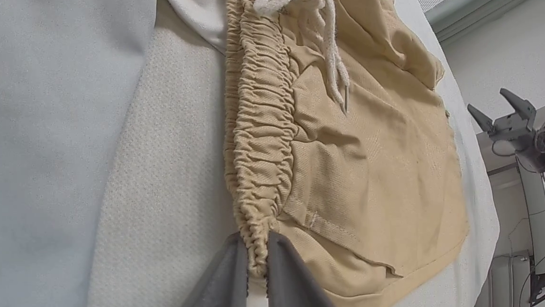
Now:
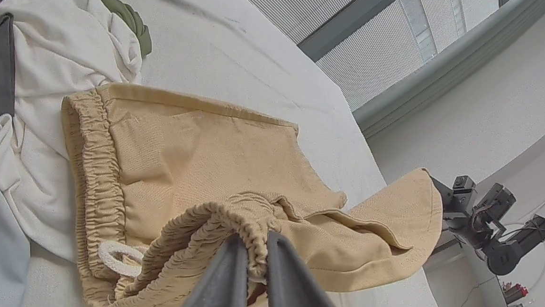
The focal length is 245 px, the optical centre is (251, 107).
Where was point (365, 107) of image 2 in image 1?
[427, 16]
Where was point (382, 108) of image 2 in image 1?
[449, 14]
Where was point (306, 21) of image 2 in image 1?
out of view
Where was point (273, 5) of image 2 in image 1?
out of view
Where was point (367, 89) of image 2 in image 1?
out of view
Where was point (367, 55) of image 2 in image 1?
out of view
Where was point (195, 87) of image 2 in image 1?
out of view
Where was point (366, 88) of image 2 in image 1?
out of view
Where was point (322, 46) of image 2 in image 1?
out of view
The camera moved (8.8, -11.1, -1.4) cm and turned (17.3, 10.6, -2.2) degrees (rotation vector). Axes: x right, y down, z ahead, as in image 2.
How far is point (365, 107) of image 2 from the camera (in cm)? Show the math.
Match in image 1: (427, 16)
Lens distortion: too large to triangulate
Estimated depth ≈ 178.4 cm
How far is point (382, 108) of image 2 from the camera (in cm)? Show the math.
Match in image 1: (449, 14)
Lens distortion: too large to triangulate
Estimated depth ≈ 173.7 cm
